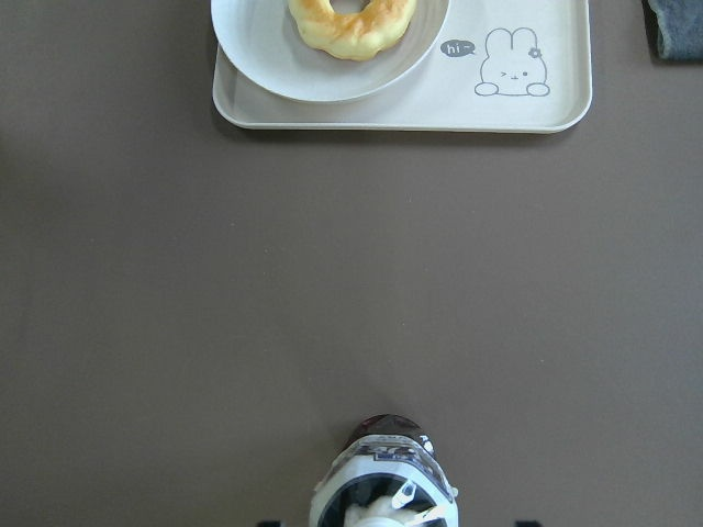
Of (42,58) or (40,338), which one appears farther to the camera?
(42,58)

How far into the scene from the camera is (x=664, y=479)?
1.153 feet

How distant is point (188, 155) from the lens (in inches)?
16.91

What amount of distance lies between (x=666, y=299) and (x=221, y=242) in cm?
34.3

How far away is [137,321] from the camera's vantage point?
1.326ft

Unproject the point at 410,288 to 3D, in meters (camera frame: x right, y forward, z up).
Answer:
(0.044, 0.392, -0.020)

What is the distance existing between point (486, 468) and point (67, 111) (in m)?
0.45

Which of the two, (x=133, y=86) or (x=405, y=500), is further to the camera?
(x=133, y=86)

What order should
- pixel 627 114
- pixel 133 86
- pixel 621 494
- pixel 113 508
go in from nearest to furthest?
pixel 621 494
pixel 113 508
pixel 627 114
pixel 133 86

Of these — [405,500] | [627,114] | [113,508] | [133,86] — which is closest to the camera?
[405,500]

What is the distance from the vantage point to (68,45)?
46.1 cm

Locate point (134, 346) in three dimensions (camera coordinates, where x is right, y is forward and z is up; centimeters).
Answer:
(-17.2, 40.0, -6.7)

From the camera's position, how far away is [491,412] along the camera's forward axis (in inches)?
14.54

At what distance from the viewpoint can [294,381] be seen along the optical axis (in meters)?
0.39

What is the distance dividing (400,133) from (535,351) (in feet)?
0.66

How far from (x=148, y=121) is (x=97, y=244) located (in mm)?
114

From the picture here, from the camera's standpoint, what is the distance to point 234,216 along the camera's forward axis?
415mm

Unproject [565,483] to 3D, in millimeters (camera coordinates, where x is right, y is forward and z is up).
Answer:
(149, 356, -156)

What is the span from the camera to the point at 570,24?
424mm

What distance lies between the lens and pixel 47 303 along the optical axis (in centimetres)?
41.3

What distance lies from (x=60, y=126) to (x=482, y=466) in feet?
1.46

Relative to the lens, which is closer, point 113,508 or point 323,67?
point 113,508

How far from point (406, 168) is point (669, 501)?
0.999ft
